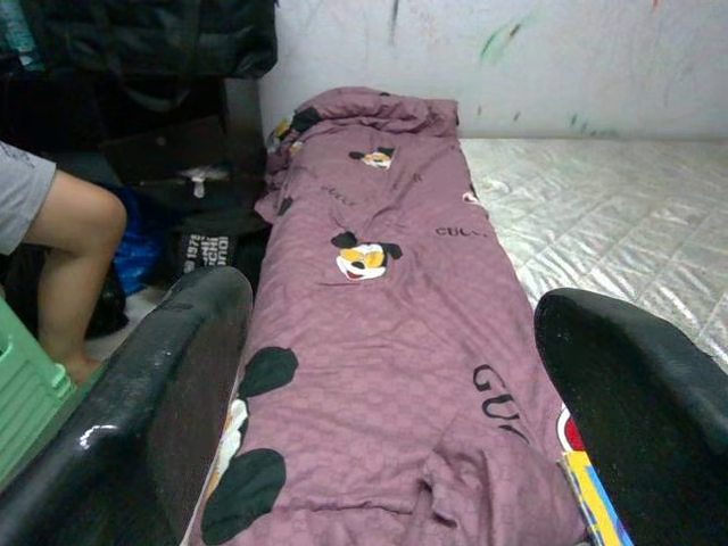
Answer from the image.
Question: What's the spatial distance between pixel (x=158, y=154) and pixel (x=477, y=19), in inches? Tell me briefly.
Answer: 37.1 inches or so.

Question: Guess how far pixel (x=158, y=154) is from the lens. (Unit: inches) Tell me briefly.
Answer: 42.2 inches from the camera.

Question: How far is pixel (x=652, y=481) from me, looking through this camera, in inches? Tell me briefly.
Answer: Estimated at 2.6 inches.

